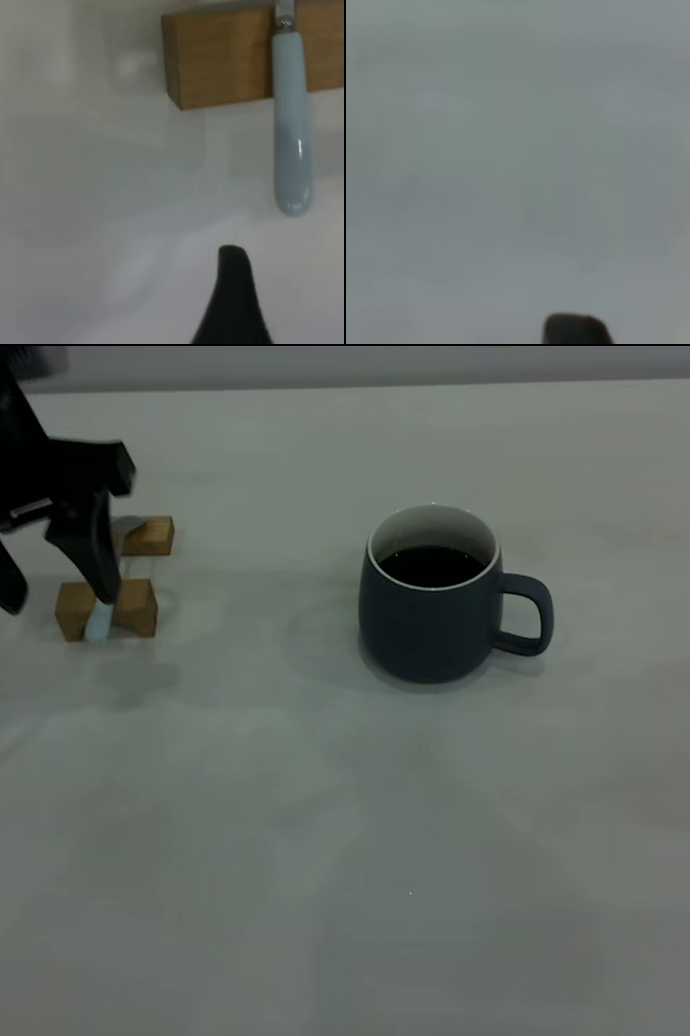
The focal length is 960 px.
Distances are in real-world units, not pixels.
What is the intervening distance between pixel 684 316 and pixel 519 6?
7.89 inches

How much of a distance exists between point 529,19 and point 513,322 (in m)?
0.183

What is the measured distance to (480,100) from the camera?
539 millimetres

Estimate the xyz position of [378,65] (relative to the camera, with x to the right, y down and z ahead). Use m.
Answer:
(-0.079, -0.061, 0.543)

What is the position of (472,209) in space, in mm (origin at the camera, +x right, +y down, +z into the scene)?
(-24, 20, 509)

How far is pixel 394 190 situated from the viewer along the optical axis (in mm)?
510

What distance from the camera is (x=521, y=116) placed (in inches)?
21.12

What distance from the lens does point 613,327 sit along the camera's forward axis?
48.9 centimetres

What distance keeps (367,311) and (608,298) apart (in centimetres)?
12.0

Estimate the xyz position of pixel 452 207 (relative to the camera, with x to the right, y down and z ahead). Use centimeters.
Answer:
(-3.4, 1.9, 50.9)

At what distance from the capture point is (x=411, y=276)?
1.608 ft

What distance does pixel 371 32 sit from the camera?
55.2 centimetres

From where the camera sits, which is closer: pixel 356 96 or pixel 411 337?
pixel 411 337

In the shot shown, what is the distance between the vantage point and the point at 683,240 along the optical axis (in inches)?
20.18

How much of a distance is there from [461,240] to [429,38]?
0.415 feet

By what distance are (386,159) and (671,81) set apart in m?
0.167

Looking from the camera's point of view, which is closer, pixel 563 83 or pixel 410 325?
pixel 410 325

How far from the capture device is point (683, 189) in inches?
20.69

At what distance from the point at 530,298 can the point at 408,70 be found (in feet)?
0.486

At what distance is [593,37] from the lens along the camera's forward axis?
0.564m

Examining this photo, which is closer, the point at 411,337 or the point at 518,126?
the point at 411,337
